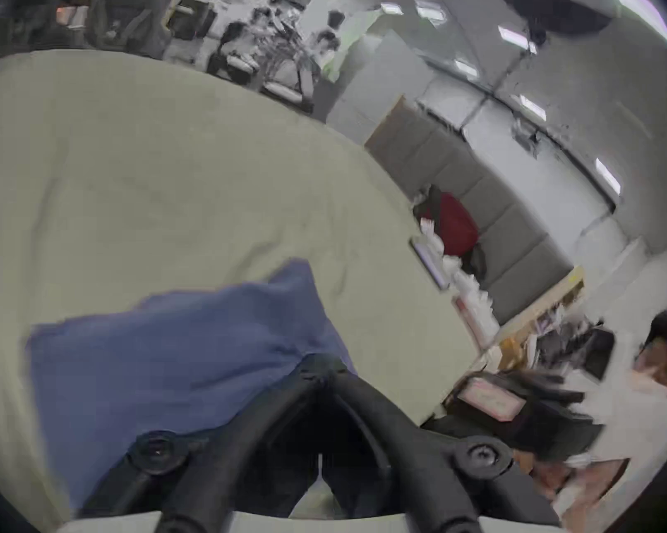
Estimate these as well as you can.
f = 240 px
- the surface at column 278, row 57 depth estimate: 2.48 m
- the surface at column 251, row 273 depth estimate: 0.24 m
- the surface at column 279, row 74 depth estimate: 2.71 m
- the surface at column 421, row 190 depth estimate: 0.86 m
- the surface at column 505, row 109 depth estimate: 4.32 m
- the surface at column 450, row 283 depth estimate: 0.63 m
